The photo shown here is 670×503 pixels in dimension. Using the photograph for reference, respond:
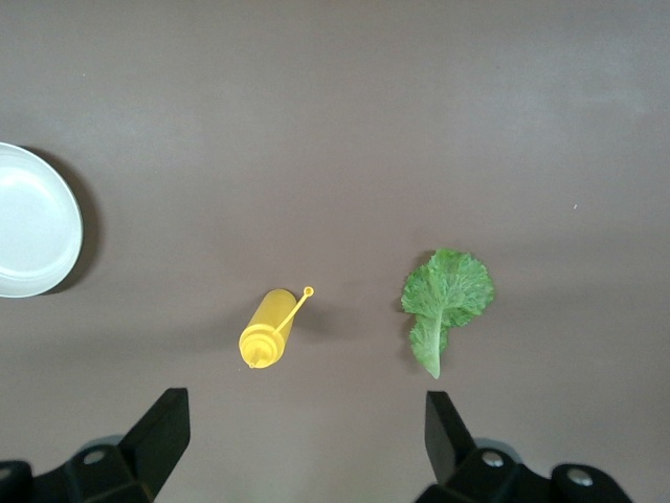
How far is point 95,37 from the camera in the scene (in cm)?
49.3

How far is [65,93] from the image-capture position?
0.505 metres

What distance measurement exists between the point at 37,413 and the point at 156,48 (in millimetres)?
544

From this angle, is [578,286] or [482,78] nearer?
[482,78]

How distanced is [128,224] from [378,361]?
39.1 centimetres

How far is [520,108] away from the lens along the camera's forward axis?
1.681 feet

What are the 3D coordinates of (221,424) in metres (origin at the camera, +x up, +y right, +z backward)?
(-0.254, -0.172, -0.597)

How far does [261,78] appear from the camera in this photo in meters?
0.503

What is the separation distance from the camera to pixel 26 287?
534mm

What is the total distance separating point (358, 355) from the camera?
0.578m

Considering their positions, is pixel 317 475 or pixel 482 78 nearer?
pixel 482 78

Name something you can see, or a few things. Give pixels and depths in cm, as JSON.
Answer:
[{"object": "yellow squeeze bottle", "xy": [267, 329], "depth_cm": 42.2}, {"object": "green lettuce leaf", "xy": [446, 299], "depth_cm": 53.7}]

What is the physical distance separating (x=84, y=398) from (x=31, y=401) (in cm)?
7.7

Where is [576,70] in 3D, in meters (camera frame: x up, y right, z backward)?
(0.230, 0.300, -0.504)

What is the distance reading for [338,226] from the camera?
541 mm

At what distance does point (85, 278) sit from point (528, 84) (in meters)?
0.638

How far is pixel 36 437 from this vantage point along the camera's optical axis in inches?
23.59

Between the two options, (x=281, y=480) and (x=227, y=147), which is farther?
(x=281, y=480)
